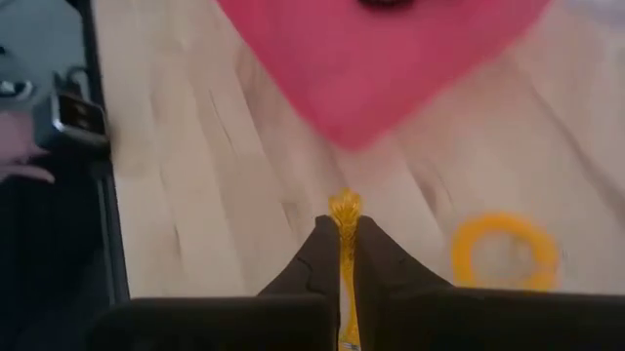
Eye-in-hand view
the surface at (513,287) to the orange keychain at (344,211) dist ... 5.3 inches.
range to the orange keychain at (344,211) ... 4.2 inches.
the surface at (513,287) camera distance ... 7.0 inches.
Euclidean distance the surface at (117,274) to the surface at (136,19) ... 11.0 inches.
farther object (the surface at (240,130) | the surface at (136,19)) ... The surface at (136,19).
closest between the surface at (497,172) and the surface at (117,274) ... The surface at (497,172).
